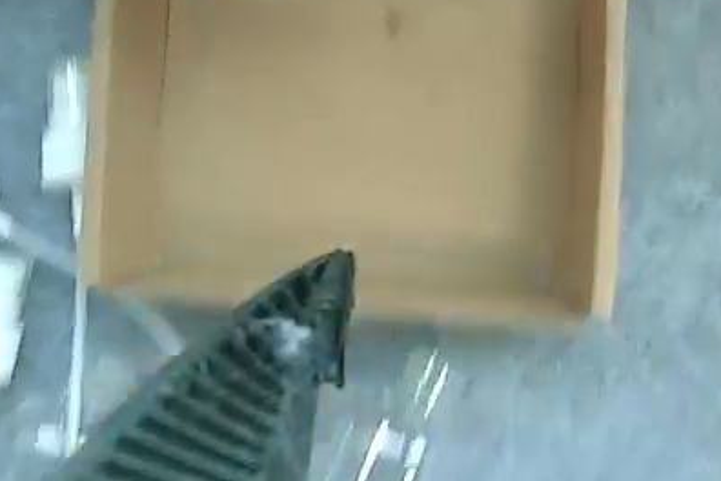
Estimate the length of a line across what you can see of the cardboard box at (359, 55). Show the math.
True size ≈ 15.2 cm
Edge pixels: (95, 38), (623, 72)
Apparent size = √((623 - 95)² + (72 - 38)²) = 529 px
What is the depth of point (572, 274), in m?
0.253
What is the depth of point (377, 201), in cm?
27.3
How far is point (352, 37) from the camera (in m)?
0.277
